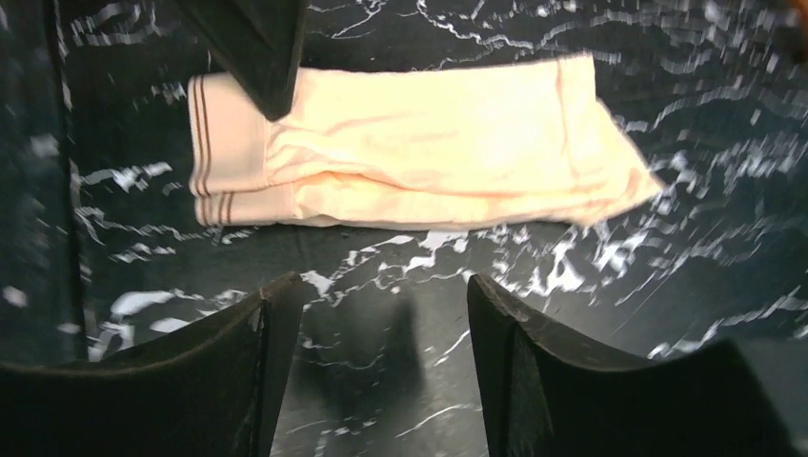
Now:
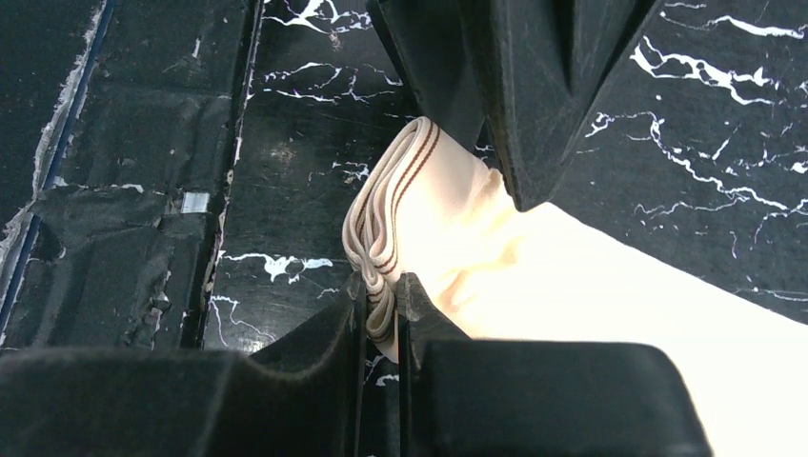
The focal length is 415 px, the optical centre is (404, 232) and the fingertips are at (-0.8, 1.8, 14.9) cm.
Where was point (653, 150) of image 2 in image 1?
[421, 22]
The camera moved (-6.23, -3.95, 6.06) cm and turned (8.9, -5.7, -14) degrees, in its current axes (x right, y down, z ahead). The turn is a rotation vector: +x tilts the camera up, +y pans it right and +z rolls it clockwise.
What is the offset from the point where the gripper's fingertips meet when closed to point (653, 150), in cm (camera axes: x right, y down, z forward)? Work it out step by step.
In image 1: (421, 22)
Lens distortion: small
With the camera's turn undone = (421, 22) rotated by (-8.9, 5.7, 14) degrees = (501, 109)
Parallax in x = 501 - 653 = -152 px
Pixels from centre = 501 - 404 = 97 px
Depth = (focal length * move right - pixels from centre * move ahead) / parallax = (415 * (-6.23) - 97 * 6.06) / (-152) = (-2585.45 - 587.82) / (-152) = -3173.27 / (-152) = 20.9 cm
Right of the camera ~ 12.7 cm
Down from the camera ~ -4.2 cm
From the fingertips = (right, down, depth) - fingertips = (12.7, -4.2, 20.9) - (-0.8, 1.8, 14.9) = (13.5, -6.0, 6.0) cm
If I closed now, would that point be between the fingertips? no
